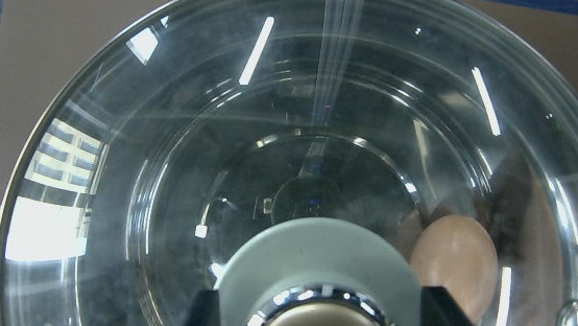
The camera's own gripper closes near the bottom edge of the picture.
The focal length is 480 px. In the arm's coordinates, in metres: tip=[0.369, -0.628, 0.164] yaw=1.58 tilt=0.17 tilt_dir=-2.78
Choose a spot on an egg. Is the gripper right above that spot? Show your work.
Egg: pixel (454, 255)
Going straight down, the gripper lands at: (318, 311)
Offset right in the picture: about 0.069 m
Offset up in the picture: about 0.001 m
Picture right, in the arm's axes = (cos(yaw), sin(yaw)) = (cos(1.58), sin(1.58)) = (-0.009, 1.000)
Picture up, in the arm's axes = (-sin(yaw), cos(yaw)) = (-1.000, -0.009)
Move = offset right * picture right + offset up * picture up = 0.069 * (-0.009, 1.000) + 0.001 * (-1.000, -0.009) = (-0.002, 0.069) m
New position = tip + move = (0.369, -0.628) + (-0.002, 0.069) = (0.367, -0.559) m
Length of the move = sqrt((-0.002)^2 + 0.069^2) = 0.069 m
Lined up (within 0.02 m)? 0.069 >= 0.02, so no
